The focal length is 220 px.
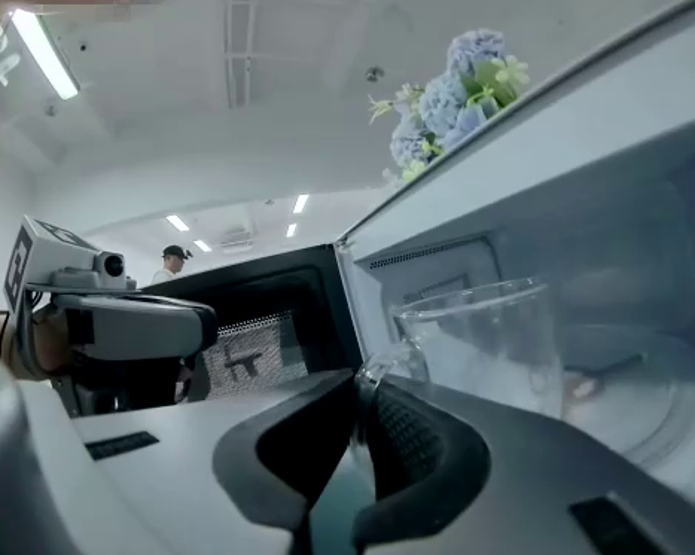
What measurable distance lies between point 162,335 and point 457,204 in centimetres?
18.0

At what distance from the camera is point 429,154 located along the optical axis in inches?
5.23

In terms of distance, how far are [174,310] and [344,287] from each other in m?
0.164

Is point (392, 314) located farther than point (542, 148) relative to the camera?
Yes

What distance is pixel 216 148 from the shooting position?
7.064 ft

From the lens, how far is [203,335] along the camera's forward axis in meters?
0.115

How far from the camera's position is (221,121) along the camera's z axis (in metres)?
2.125

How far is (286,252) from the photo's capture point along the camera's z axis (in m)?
0.230

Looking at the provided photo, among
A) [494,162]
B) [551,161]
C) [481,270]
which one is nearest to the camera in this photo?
[551,161]

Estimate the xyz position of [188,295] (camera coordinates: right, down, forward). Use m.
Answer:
(-0.167, 0.021, 0.214)

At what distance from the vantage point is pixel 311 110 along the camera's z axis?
2445 millimetres

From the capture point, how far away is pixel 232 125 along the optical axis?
2180 mm

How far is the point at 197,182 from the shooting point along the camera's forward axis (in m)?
2.121

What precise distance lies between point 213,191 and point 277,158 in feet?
2.699

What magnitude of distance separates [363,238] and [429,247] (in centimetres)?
11.7

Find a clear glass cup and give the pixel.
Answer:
(487, 338)

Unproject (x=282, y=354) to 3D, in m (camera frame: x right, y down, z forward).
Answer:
(-0.074, 0.087, 0.247)

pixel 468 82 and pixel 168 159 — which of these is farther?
pixel 168 159
